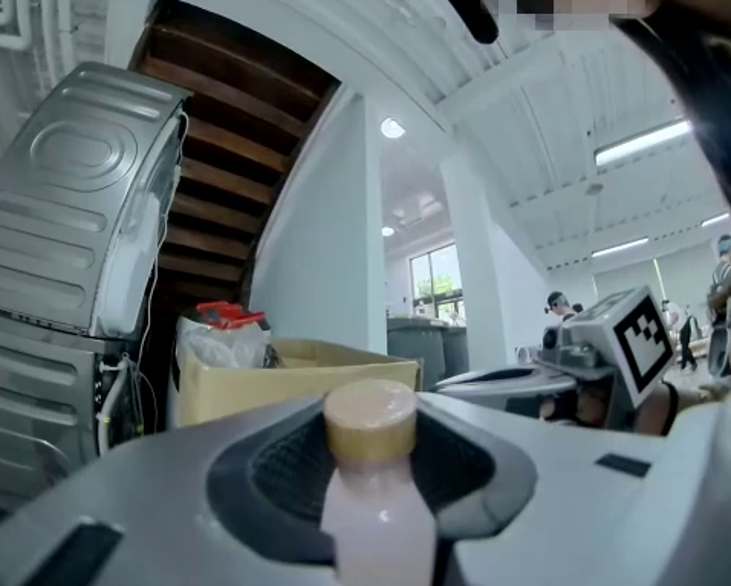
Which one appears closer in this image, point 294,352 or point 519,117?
point 294,352

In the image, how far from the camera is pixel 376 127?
113.9 cm

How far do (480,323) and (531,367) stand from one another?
129.4cm

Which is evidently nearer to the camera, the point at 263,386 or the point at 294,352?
the point at 263,386

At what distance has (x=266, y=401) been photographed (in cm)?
34.9

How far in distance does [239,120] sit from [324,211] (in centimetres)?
85.1

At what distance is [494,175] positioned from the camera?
2077 millimetres

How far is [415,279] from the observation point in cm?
490.6

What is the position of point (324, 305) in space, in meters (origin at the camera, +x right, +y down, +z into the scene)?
(-0.189, 0.058, 1.068)

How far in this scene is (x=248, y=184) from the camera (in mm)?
1464

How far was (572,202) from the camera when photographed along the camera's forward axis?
2.084 m

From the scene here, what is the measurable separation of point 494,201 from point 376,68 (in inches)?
75.60

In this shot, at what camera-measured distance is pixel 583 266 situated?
3.934 meters

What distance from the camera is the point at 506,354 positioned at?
1.178 metres

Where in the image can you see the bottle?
[378, 534]

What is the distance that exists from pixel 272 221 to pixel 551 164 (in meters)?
2.924

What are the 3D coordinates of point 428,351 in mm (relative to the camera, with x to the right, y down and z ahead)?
(341, 317, 1204)

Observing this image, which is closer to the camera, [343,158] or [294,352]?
[294,352]
